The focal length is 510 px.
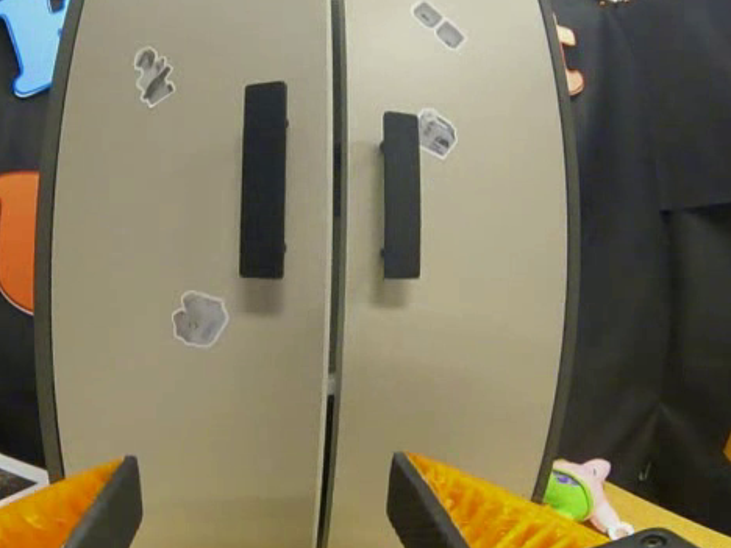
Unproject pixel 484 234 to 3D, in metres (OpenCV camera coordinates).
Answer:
(0.100, -0.035, 0.405)

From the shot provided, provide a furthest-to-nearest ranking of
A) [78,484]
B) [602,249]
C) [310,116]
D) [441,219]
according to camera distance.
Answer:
[602,249], [441,219], [310,116], [78,484]

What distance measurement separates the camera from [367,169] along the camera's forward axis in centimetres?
35.0

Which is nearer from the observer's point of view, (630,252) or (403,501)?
(403,501)

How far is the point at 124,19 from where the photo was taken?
342 mm

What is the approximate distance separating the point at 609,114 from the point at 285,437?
107.4 cm

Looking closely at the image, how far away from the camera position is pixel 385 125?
1.155 ft

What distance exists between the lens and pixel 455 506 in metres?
0.121

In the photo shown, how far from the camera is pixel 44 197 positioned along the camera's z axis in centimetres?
35.4

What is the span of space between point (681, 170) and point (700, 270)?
25.9 centimetres

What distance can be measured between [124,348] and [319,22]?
313 mm

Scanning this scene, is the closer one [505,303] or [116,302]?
[116,302]

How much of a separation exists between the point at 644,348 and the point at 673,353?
9.5cm

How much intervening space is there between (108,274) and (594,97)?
1.090 metres

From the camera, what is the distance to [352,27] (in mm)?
339

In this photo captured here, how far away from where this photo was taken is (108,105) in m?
0.344

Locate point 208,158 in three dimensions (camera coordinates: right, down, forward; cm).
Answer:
(-10.9, -9.3, 33.0)

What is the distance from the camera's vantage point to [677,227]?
1.008m

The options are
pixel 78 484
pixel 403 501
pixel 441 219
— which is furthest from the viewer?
pixel 441 219

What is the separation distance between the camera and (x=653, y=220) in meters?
1.029

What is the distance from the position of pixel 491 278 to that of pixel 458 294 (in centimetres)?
3.8

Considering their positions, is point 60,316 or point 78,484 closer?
point 78,484

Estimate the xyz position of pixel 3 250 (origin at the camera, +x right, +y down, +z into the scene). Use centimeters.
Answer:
(-66.7, -4.3, 75.3)
